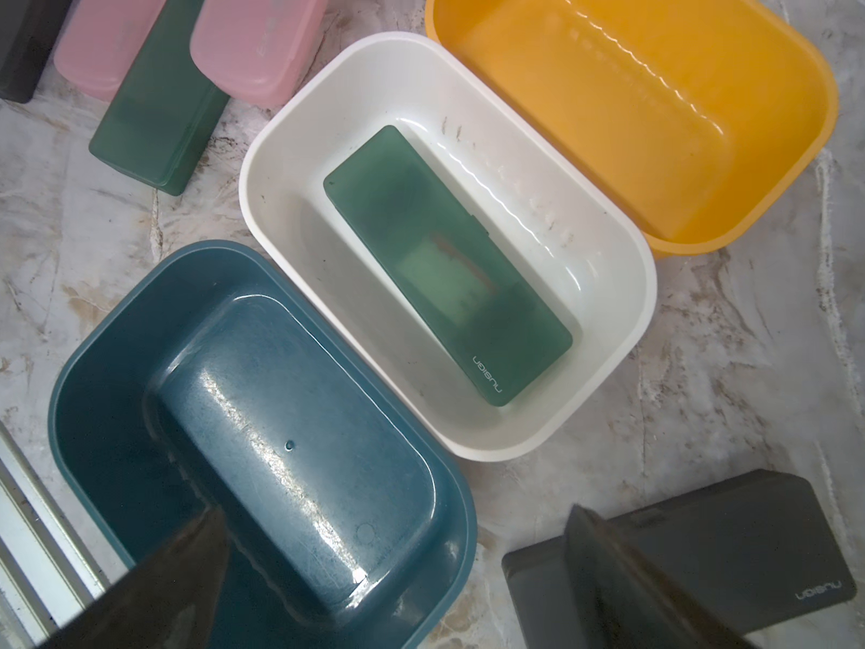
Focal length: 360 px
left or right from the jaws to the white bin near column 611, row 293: right
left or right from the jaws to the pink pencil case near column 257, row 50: left
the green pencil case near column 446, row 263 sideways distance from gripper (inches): 1.3 right
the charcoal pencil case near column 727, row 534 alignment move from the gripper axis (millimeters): 202 right and 120 down
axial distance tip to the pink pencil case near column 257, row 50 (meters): 0.252
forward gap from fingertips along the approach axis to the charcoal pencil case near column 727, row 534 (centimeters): 8.4
